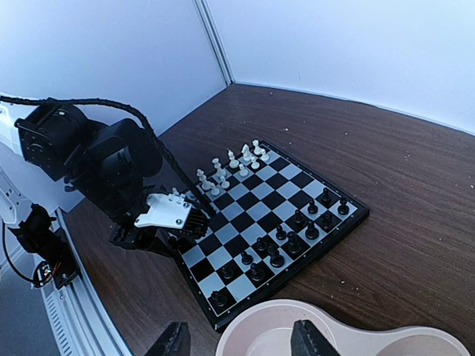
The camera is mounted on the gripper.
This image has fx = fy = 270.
The approach-axis offset between the TCP and the board located at (260, 202) is 342mm.
In the left-right direction, the black chessman located at (276, 259) is displaced from the claw by 51mm to the right.
Measured from the camera, the black chessman located at (276, 259) is 357mm away.
To line up with the board located at (260, 202), the gripper must shift right.
